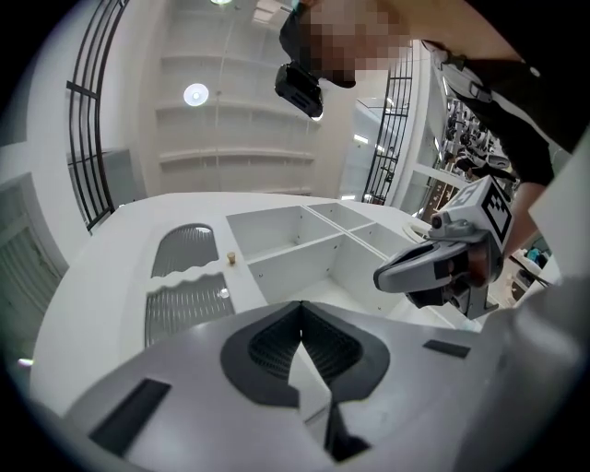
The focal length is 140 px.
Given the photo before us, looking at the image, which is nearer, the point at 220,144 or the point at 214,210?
the point at 214,210

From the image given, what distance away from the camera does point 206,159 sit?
3265 millimetres

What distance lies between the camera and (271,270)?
399mm

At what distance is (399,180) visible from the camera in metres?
3.196

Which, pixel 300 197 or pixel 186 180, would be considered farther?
pixel 186 180

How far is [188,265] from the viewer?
28.7 cm

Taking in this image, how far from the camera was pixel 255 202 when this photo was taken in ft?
4.756

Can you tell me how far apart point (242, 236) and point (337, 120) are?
17.987 feet

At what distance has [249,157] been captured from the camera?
391.5cm

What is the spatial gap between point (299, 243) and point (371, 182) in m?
4.736

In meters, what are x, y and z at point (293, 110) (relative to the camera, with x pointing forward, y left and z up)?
(3.664, 0.152, 4.116)

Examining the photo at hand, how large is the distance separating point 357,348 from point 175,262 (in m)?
0.414

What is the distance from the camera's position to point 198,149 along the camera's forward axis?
3004 millimetres

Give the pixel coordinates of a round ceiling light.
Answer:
(195, 93)

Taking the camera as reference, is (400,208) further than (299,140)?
No

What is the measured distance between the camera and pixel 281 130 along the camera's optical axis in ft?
12.858

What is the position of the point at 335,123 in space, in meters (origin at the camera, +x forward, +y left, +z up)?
(4.053, -1.302, 3.968)

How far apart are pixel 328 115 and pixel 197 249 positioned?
582.3 centimetres
